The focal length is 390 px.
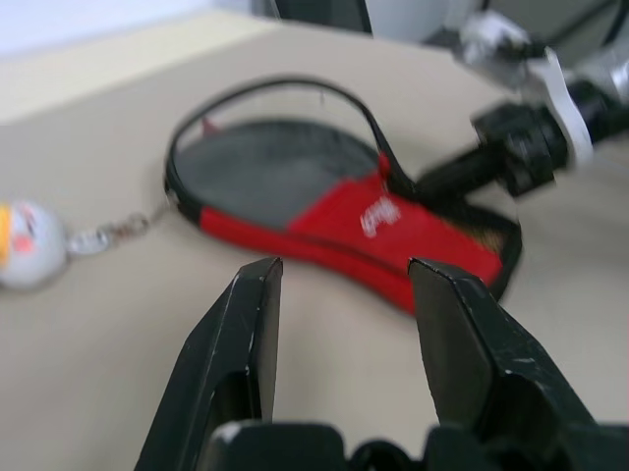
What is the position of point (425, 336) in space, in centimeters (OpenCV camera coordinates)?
(2.6, 2.3, 9.1)

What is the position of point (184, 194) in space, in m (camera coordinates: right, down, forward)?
(-0.085, -0.029, 0.252)

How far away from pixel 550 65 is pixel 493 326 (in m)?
0.21

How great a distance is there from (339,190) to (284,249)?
6.1 centimetres

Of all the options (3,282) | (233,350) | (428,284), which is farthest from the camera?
(3,282)

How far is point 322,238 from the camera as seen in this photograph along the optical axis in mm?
227

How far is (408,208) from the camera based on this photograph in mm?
255

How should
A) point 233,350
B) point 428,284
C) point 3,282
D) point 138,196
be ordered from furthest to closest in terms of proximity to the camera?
point 138,196, point 3,282, point 428,284, point 233,350

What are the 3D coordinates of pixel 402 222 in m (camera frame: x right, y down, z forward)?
(0.056, -0.010, 0.245)

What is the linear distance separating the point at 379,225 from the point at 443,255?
4.4cm

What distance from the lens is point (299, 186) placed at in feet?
0.89

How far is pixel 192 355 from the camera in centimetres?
6.4

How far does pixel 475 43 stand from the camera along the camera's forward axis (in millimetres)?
215

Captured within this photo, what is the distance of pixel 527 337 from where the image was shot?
2.62 inches

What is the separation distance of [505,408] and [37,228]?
0.25 metres

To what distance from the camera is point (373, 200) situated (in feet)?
0.85

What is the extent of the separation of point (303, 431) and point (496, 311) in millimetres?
41

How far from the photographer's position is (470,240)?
0.24 m

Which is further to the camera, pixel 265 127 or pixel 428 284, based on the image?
pixel 265 127

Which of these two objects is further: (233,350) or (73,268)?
(73,268)

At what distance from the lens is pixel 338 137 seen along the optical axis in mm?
324

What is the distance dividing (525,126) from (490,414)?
0.20 m

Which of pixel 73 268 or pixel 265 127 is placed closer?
pixel 73 268
